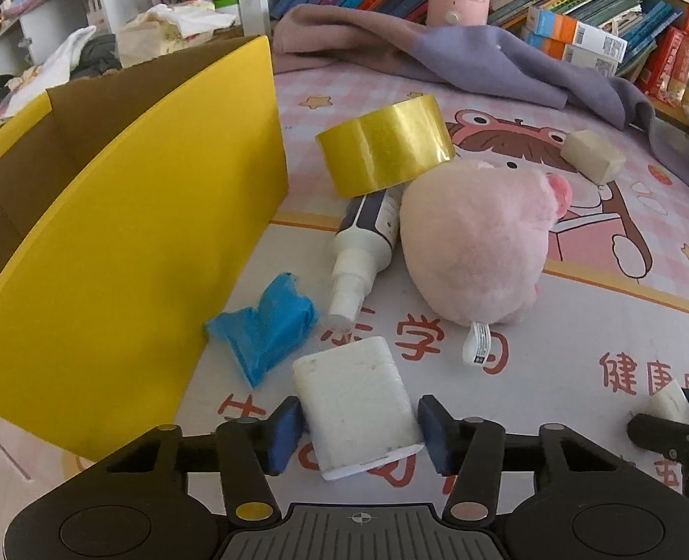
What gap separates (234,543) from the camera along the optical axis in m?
0.047

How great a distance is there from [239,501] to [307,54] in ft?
1.645

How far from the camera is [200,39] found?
0.412 meters

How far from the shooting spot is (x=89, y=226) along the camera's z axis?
0.097m

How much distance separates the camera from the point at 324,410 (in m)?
0.127

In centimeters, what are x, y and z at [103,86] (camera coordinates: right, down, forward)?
(-18.5, -15.3, 20.8)

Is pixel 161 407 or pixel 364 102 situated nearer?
pixel 161 407

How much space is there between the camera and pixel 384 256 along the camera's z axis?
18.7cm

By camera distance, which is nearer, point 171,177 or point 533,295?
point 171,177

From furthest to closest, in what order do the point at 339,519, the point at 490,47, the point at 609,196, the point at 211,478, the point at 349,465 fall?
the point at 490,47, the point at 609,196, the point at 211,478, the point at 349,465, the point at 339,519

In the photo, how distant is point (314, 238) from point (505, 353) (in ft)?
0.435

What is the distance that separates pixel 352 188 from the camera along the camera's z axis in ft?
0.676

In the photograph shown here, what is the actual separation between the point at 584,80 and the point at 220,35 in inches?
20.98

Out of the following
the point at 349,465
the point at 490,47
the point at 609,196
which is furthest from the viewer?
the point at 490,47

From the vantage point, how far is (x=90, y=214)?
0.096m

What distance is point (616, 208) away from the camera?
0.825ft

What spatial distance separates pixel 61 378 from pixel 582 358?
239 millimetres

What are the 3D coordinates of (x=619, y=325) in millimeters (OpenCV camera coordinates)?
(171, 24, 181)

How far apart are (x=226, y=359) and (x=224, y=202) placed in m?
0.081

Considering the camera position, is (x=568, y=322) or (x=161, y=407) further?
(x=568, y=322)

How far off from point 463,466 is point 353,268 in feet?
0.400

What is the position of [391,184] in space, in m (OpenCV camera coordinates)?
(0.025, -0.052, 0.196)

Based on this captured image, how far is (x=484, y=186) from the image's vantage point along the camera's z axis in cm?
14.2
